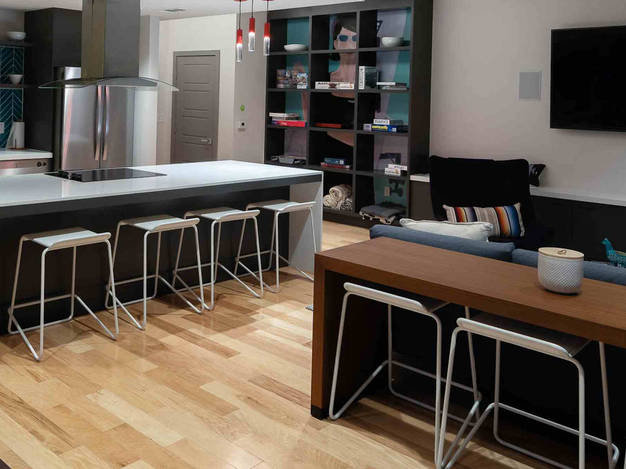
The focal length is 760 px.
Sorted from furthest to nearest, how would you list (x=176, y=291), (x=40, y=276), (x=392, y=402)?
(x=176, y=291) > (x=40, y=276) > (x=392, y=402)

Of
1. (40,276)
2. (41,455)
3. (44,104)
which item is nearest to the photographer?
(41,455)

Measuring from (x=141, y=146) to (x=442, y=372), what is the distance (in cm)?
492

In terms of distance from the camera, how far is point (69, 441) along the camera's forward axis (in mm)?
2723

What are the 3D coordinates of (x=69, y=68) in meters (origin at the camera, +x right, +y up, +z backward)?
(-2.10, 1.44, -6.35)

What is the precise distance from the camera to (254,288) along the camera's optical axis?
520 cm

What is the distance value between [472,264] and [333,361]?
654 millimetres

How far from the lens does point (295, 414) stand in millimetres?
3140

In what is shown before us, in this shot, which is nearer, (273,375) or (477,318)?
(477,318)

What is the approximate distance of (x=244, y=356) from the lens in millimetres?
3804

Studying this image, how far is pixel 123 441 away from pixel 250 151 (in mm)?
5606

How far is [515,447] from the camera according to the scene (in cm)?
296

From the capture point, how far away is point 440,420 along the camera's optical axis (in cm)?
305

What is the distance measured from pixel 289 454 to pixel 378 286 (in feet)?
2.86

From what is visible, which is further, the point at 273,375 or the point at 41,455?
the point at 273,375

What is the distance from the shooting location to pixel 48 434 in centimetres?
277

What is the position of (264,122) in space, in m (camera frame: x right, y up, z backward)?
(-0.52, 1.18, -8.08)

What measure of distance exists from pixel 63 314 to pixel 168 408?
1.38 m

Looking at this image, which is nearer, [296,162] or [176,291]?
[176,291]

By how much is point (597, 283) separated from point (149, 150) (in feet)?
19.4

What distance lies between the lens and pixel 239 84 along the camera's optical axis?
787 cm

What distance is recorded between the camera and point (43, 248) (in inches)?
157

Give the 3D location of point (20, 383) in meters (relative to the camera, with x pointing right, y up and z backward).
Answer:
(-1.30, -0.67, -3.24)
